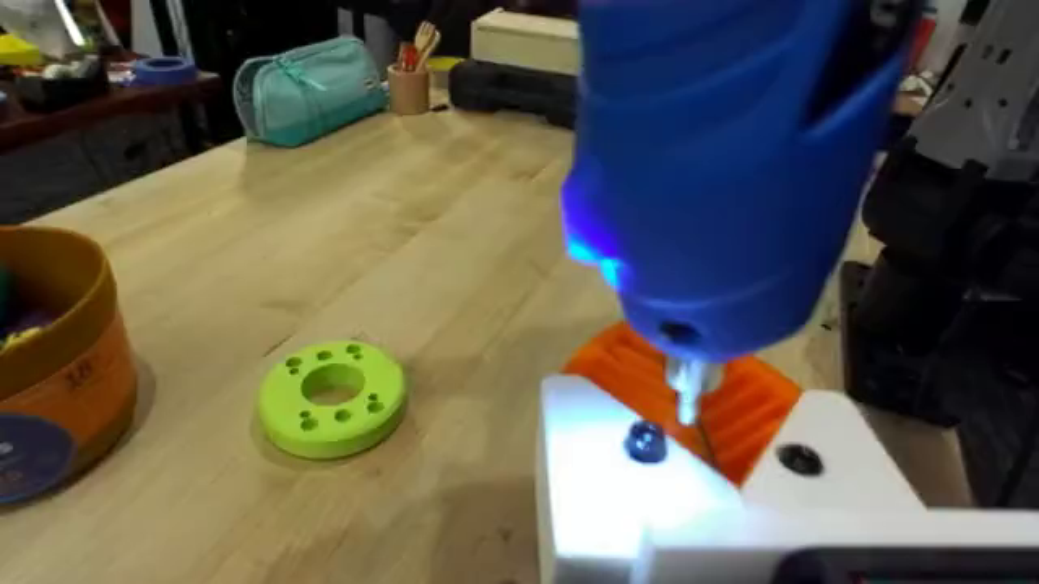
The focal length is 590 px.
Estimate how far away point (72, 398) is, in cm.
29.7
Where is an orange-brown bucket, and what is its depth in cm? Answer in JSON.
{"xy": [67, 370], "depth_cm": 28.8}
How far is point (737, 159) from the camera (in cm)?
7.5
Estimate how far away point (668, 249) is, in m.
0.086
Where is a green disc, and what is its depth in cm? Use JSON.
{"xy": [333, 391], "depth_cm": 38.0}
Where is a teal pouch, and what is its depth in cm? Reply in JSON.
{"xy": [309, 90], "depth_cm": 71.5}
